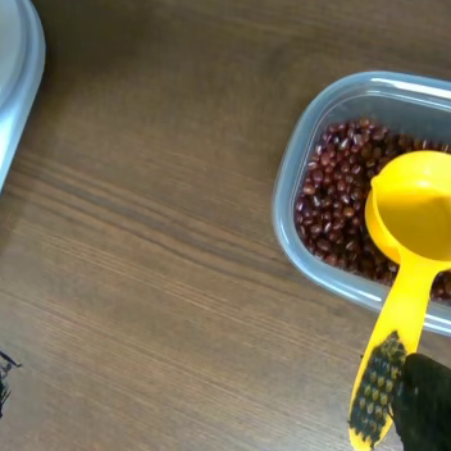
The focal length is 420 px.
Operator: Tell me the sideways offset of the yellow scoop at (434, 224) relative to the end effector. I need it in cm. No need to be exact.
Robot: Right: 13 cm
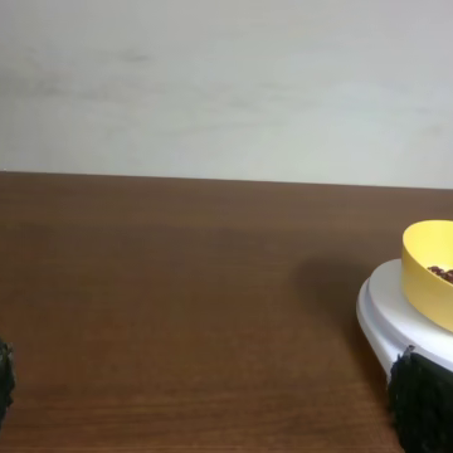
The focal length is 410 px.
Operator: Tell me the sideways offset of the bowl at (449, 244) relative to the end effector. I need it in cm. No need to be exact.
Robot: Right: 22 cm
